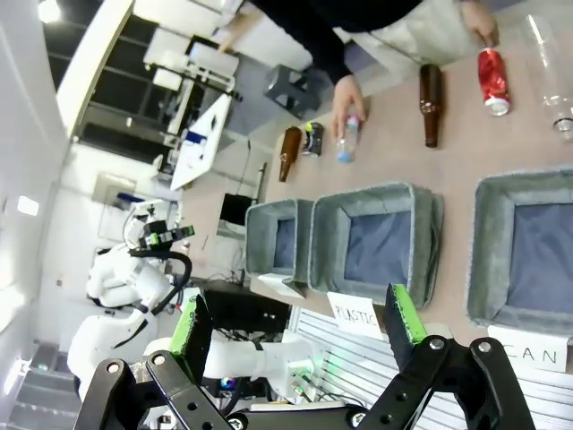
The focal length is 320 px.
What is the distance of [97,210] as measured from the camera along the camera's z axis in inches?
186.17

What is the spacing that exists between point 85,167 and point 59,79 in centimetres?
152.1

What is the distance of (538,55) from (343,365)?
2.989 ft

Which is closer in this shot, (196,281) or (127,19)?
(196,281)

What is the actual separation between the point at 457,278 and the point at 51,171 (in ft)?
16.41

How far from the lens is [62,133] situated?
149.30 inches

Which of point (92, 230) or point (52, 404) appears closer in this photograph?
point (52, 404)

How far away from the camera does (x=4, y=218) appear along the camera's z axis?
240.8cm

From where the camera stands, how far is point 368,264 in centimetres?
71.3

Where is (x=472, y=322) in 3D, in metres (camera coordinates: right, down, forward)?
(0.271, 0.145, 0.410)

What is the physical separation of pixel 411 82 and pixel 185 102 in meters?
4.66

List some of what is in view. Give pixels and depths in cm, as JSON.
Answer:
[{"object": "CAN basket", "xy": [487, 243], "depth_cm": 45.1}, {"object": "red can", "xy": [492, 81], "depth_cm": 47.5}, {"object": "dark can", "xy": [312, 140], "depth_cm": 96.9}]

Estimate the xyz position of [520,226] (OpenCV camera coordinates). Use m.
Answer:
(0.376, 0.006, 0.433)

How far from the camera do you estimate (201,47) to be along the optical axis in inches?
177.61

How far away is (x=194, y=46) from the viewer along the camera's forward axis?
14.797 feet

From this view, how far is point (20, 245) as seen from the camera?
3.03 meters

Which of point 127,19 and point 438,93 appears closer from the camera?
point 438,93

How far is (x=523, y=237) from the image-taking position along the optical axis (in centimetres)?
42.7
